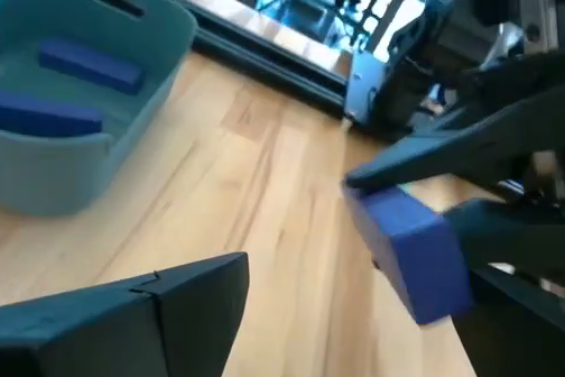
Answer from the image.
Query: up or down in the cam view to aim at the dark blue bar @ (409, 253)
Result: For the fingers to point right at the dark blue bar @ (409, 253), the wrist-cam view says move up.
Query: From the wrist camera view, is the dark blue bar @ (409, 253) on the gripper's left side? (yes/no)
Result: no
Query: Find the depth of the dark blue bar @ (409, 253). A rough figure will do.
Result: Along the camera's viewing axis, the dark blue bar @ (409, 253) is 9 cm out.
